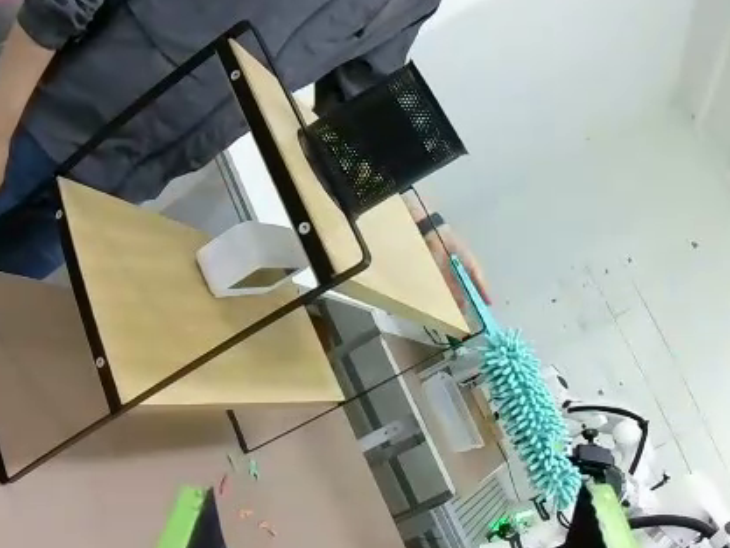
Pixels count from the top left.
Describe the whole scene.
A tilted view shows a small rack with light wooden shelves and a thin black metal frame, with a black mesh holder and a white object on it. A person in dark clothing stands behind it, and a fluffy teal duster is at the right. Small colourful bits are scattered on the surface below, and robotic equipment is visible in the background.

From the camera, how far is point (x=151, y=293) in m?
about 0.515 metres

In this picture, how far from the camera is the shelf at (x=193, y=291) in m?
about 0.580 metres

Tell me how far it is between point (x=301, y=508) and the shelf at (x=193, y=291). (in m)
about 0.444 metres

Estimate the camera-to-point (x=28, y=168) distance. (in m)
about 0.725 metres

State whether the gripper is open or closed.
It's open.

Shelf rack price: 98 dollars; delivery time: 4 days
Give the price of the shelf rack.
98 dollars

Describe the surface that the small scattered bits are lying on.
They are lying on a plain, brownish tabletop.

